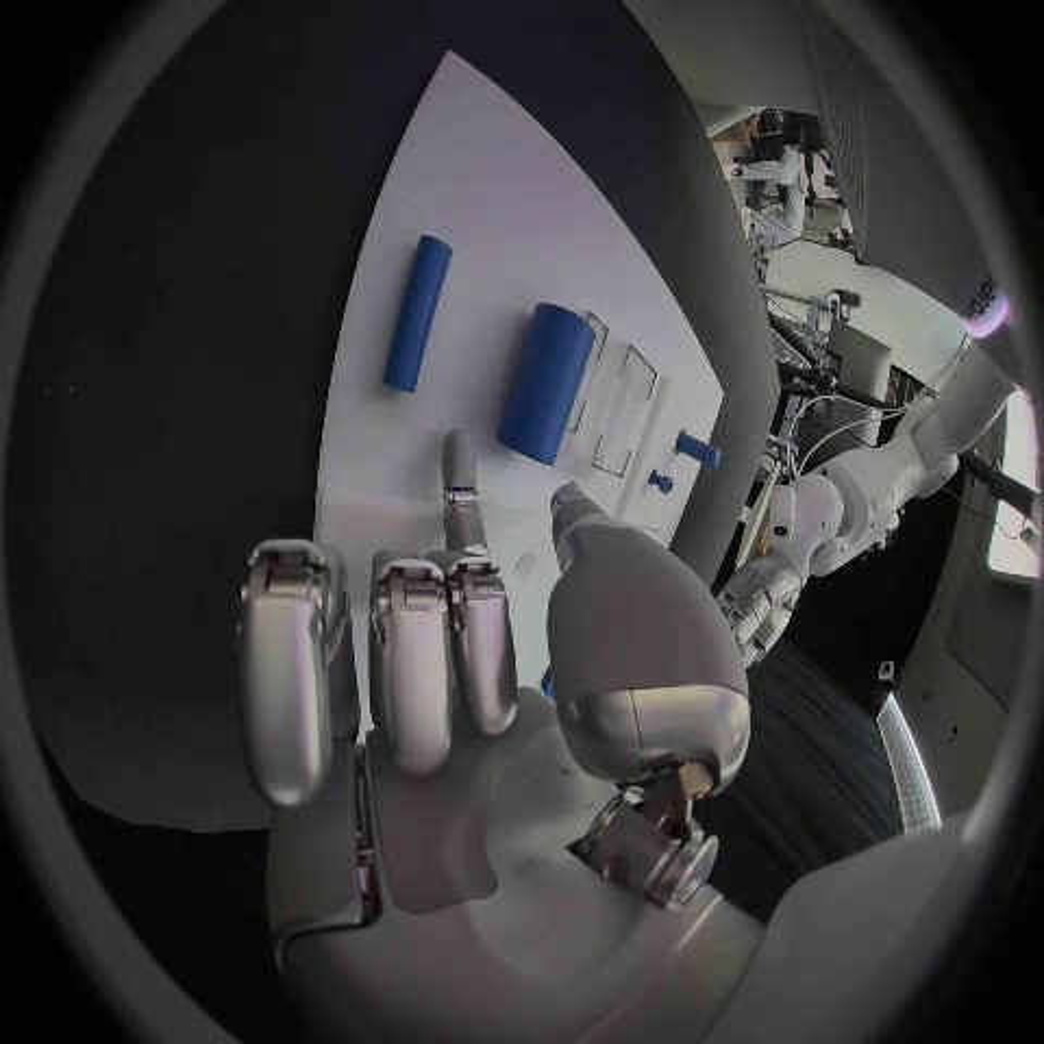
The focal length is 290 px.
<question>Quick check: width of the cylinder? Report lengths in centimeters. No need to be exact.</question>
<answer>approximately 3 cm</answer>
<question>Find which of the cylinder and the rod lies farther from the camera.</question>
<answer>the cylinder</answer>
